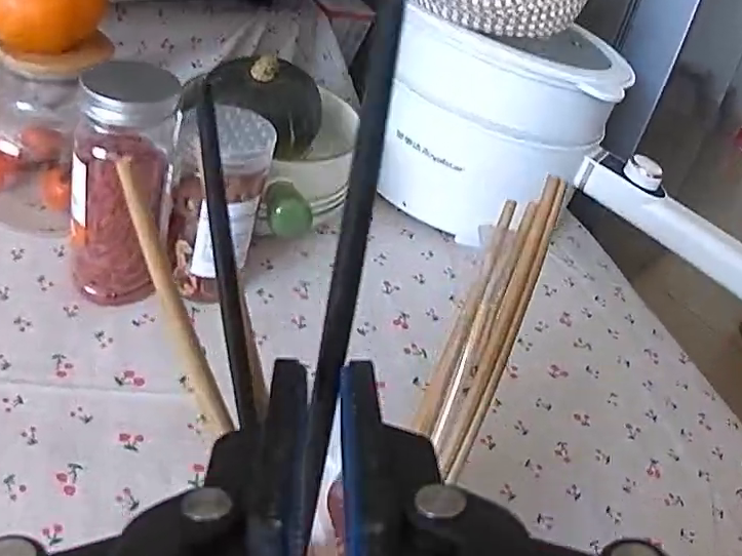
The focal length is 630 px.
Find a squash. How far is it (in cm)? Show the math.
Pixel: (263, 84)
Edge pixels: (231, 59), (315, 138)
Size in the image = √((315 - 231)² + (138 - 59)²) = 115 px
Real size ≈ 9.0 cm
Distance from the camera = focal length × real size / size in the image = 630 × 9.0 / 115 = 49.3 cm
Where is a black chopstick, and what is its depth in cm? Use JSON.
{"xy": [229, 292], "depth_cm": 15.3}
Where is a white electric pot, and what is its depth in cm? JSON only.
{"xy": [485, 116], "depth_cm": 46.8}
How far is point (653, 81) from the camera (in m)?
0.61
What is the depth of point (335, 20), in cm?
76.8
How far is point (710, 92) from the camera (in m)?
0.79
